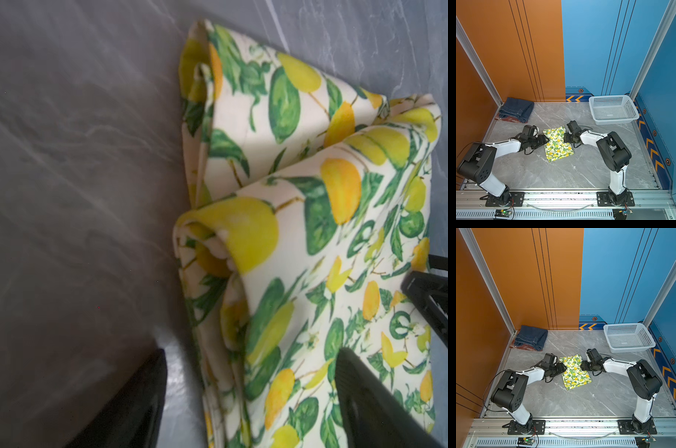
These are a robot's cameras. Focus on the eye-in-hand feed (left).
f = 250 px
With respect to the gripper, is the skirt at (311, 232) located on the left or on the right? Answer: Aligning the TCP with the skirt at (311, 232) requires a shift to the right.
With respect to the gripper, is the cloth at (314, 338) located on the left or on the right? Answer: Aligning the TCP with the cloth at (314, 338) requires a shift to the right.
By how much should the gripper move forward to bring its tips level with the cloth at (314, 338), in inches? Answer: The approach depth from the fingertips to the cloth at (314, 338) is about 0.7 in.
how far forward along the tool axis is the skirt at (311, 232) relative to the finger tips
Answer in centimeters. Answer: Projected onto the approach axis, the distance from the fingertips to the skirt at (311, 232) comes to 0.5 cm.
